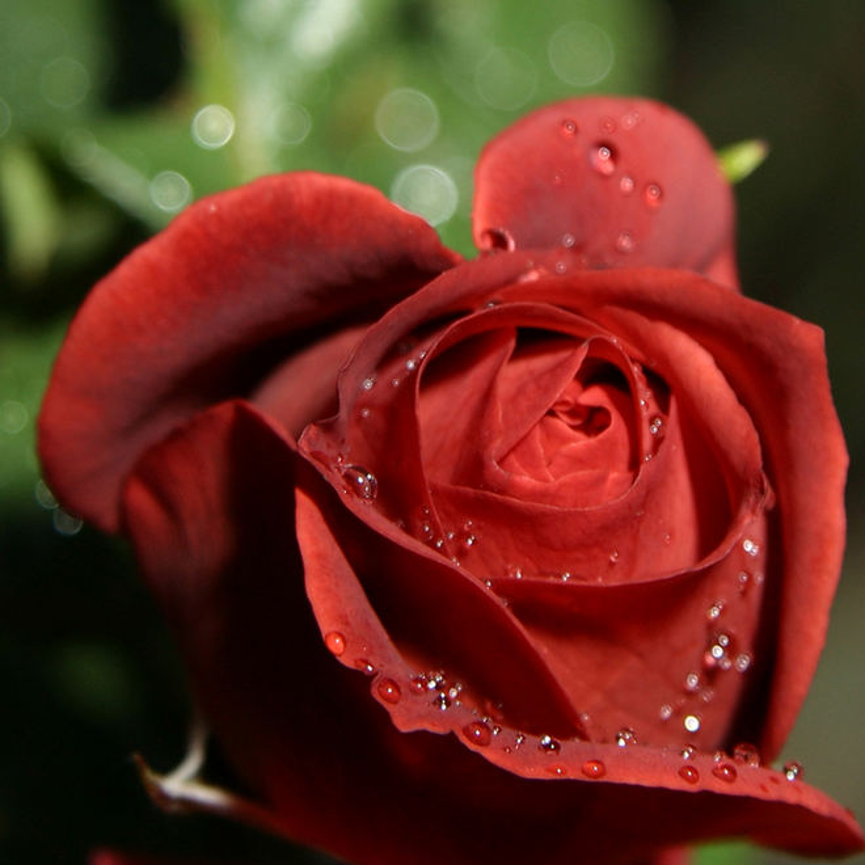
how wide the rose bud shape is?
6.1 cm or so.
